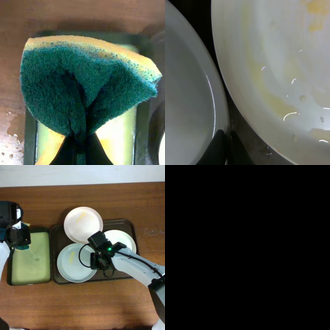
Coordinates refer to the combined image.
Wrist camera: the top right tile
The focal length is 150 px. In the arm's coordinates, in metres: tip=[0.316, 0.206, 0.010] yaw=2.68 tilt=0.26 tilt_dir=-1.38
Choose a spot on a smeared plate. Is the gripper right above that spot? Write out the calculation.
Smeared plate: pixel (296, 69)
Where the gripper would land: (228, 128)
Gap right in the picture: about 0.041 m
Gap up in the picture: about 0.044 m
Picture right, in the arm's axes = (cos(yaw), sin(yaw)) = (cos(2.68), sin(2.68)) = (-0.895, 0.445)
Picture up, in the arm's axes = (-sin(yaw), cos(yaw)) = (-0.445, -0.895)
Move = gap right * picture right + gap up * picture up = 0.041 * (-0.895, 0.445) + 0.044 * (-0.445, -0.895) = (-0.056, -0.021) m
Target = tip + move = (0.316, 0.206) + (-0.056, -0.021) = (0.260, 0.185) m
Length of the move = sqrt((-0.056)^2 + (-0.021)^2) = 0.060 m
Lined up (within 0.02 m)? 0.060 >= 0.02, so no
